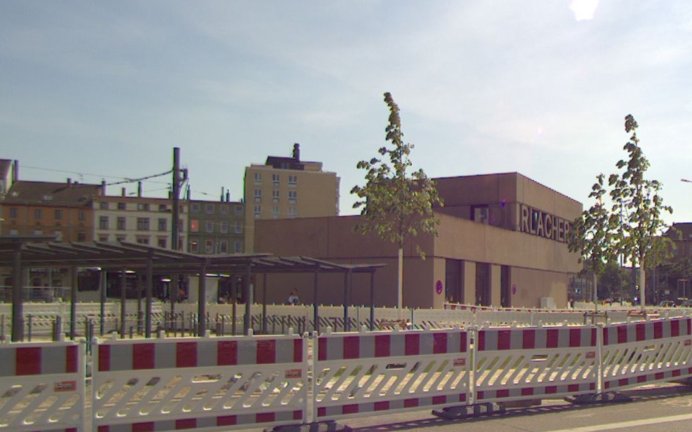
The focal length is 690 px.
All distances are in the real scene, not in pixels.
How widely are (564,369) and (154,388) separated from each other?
22.5 feet

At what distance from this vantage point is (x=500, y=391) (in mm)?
8817

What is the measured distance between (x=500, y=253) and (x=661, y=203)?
54.8 ft

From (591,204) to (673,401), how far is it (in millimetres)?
14764

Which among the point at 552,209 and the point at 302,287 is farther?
the point at 552,209

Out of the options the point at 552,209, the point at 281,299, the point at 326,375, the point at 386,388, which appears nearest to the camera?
the point at 386,388

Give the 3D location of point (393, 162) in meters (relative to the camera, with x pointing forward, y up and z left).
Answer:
(14.85, 1.09, -1.04)

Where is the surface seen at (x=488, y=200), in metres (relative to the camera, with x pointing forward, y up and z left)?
(35.43, 0.82, -7.42)

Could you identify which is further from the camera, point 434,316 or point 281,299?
point 281,299

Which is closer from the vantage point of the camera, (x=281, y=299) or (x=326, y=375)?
(x=326, y=375)

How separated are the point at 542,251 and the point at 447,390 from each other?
103ft

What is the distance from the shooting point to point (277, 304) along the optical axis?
1043 inches

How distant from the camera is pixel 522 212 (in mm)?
35757

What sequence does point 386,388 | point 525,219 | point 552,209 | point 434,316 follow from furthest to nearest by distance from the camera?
point 552,209 > point 525,219 > point 434,316 > point 386,388

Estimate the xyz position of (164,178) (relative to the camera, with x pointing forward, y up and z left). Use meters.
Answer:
(29.00, 1.37, 6.97)

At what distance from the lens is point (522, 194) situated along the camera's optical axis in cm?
3583

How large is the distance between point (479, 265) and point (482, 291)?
120cm

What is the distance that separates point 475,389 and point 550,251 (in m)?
32.7

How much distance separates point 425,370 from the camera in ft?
41.2

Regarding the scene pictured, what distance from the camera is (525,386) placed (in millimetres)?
8955

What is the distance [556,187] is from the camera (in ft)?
134

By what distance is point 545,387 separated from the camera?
9080mm

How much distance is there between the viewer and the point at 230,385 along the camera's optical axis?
38.7 feet
